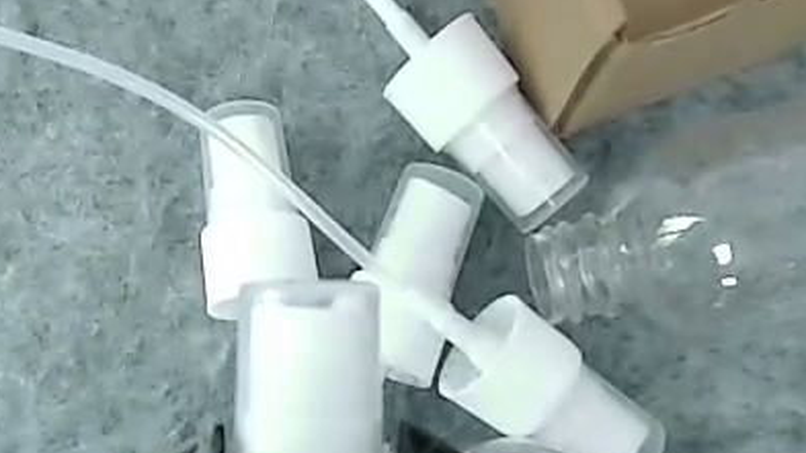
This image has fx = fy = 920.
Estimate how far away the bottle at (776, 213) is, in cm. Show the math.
Actual size: about 4.0 cm
Edge pixels: (755, 118), (800, 318)
Size in pixels = sqrt((800 - 755)^2 + (318 - 118)^2) = 205 px
Depth = focal length * actual size / size in pixels = 920 * 4.0 / 205 = 18.0 cm
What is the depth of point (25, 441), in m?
0.186
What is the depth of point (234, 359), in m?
0.184
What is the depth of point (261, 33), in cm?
18.7
